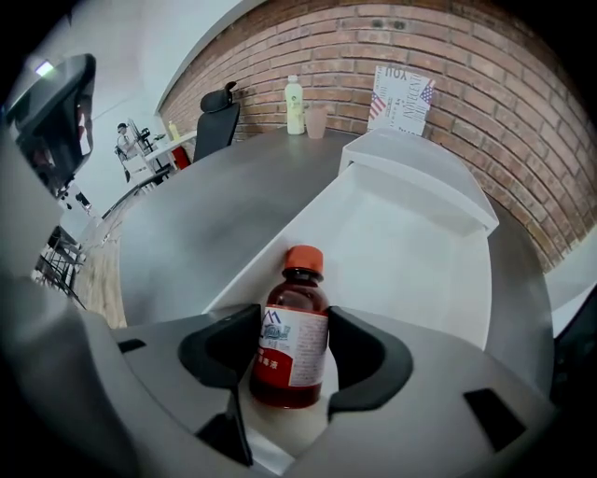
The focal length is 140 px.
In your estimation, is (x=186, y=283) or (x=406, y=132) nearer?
(x=186, y=283)

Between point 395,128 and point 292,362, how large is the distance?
22.56 inches

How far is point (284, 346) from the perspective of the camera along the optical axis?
7.0 centimetres

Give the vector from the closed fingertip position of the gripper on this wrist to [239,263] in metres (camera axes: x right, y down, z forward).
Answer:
(-0.065, -0.022, 0.062)

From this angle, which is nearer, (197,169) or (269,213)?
(269,213)

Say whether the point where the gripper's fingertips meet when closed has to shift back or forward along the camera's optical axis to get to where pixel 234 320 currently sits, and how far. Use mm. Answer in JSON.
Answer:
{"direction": "back", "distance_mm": 44}

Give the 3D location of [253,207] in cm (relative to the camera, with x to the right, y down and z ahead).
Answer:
(-7.4, -5.2, 23.1)

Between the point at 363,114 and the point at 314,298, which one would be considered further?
the point at 363,114

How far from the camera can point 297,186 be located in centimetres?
26.3

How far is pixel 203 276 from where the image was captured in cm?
15.8

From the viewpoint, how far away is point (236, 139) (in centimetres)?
97.6

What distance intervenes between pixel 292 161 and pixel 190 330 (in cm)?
36.9

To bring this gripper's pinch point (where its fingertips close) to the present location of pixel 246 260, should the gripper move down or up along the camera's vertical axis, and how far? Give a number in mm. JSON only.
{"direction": "up", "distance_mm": 25}

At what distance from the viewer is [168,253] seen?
18.2 centimetres

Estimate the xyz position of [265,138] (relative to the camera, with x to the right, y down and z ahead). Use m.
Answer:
(-0.126, -0.398, 0.490)

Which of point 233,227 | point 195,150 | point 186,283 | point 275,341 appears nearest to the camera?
point 275,341

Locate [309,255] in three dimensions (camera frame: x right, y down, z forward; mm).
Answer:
(8, 12, 98)

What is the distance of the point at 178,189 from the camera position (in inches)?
12.05

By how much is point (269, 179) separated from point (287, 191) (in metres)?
0.07

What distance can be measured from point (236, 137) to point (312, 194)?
115.3 cm

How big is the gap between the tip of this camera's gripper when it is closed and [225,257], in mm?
115

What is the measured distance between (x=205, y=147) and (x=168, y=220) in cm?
83.6

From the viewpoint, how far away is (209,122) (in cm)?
68.8

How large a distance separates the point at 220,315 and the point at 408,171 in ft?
0.62

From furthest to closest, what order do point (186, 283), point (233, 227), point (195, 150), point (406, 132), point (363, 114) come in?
1. point (195, 150)
2. point (363, 114)
3. point (406, 132)
4. point (233, 227)
5. point (186, 283)

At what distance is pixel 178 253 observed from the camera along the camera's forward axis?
181 mm

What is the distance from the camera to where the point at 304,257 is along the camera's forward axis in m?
0.10
